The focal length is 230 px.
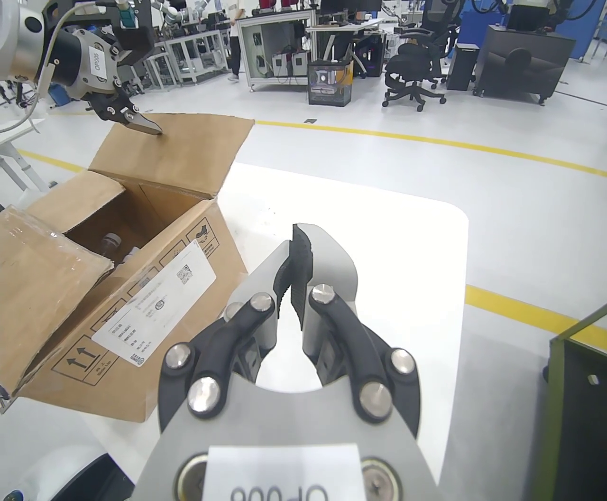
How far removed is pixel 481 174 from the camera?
1520 mm

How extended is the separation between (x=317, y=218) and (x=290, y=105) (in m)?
2.894

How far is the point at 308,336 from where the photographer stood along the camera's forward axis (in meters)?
0.092

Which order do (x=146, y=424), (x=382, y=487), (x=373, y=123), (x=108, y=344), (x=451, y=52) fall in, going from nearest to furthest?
(x=382, y=487)
(x=108, y=344)
(x=146, y=424)
(x=373, y=123)
(x=451, y=52)

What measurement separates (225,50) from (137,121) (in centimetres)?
577.6

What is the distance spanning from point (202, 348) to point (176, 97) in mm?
4850

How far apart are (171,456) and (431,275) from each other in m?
0.382

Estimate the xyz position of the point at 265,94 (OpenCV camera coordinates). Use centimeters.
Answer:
(-44.4, -215.3, 326.2)

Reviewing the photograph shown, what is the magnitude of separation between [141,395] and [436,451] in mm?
320

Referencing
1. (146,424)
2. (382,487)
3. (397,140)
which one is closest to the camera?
(382,487)

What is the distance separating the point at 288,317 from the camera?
330mm

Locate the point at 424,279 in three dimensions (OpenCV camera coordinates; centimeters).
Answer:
(19.7, 5.7, 34.2)

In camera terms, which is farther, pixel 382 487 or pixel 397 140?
pixel 397 140

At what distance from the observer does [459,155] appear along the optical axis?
1713mm

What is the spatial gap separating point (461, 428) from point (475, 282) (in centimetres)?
58.5

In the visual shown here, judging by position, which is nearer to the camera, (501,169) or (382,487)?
(382,487)

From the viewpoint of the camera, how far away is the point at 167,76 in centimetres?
428.1

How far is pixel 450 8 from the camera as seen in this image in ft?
6.367

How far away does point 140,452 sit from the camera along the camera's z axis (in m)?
0.237

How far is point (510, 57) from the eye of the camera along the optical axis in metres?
2.163

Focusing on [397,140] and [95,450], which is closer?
[95,450]

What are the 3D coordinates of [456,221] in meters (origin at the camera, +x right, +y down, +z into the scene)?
(0.302, -0.038, 0.413)

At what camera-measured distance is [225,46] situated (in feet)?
14.492
